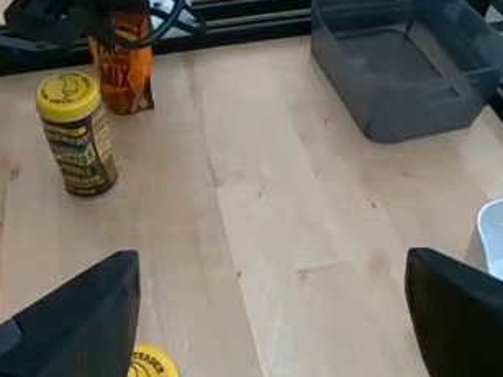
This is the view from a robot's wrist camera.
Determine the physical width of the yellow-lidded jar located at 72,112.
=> 4.8 cm.
